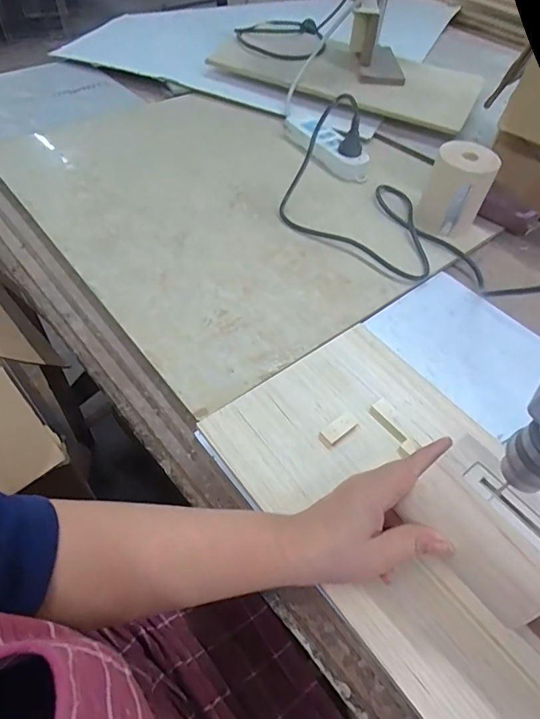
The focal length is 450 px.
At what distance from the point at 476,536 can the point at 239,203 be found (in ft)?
1.702

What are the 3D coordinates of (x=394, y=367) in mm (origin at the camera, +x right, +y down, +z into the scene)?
(125, 8, 453)

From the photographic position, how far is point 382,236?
620 mm

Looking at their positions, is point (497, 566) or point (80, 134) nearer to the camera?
point (497, 566)

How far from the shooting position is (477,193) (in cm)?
59.0

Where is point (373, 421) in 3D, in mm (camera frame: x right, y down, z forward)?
(96, 58, 419)

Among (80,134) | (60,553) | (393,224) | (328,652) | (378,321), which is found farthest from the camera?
(80,134)

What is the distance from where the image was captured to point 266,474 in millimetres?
381

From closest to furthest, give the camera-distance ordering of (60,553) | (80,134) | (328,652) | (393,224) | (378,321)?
(60,553) < (328,652) < (378,321) < (393,224) < (80,134)

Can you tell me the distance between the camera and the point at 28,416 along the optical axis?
481 millimetres

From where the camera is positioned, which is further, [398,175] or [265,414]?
[398,175]

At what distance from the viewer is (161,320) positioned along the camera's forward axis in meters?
0.503

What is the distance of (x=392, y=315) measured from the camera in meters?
0.542

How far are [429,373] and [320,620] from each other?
10.75 inches

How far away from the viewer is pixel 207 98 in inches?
31.97

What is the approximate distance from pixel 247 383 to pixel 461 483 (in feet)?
0.766

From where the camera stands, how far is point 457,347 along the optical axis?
1.721ft

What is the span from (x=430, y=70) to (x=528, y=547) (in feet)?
2.955

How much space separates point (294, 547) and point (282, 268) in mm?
367

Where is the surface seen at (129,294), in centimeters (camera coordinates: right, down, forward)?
(-16.6, -7.6, 53.0)

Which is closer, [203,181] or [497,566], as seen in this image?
[497,566]

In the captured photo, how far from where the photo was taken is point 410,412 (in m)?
0.429

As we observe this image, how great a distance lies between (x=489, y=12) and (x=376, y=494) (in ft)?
4.705
